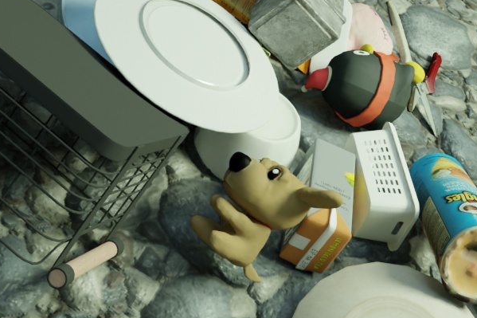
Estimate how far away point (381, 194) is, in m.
0.78
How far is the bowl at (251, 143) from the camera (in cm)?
78.6
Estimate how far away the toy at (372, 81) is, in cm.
88.8
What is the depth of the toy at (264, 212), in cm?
67.3
